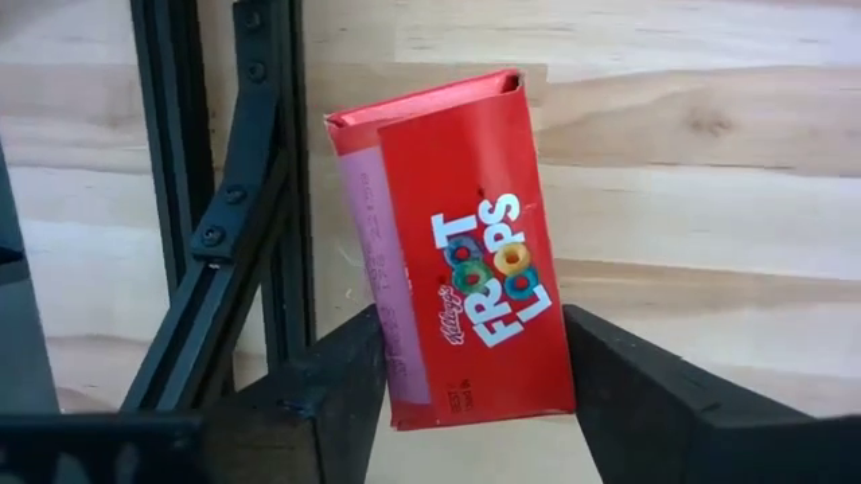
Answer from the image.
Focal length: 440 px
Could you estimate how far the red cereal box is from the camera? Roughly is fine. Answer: 3 inches
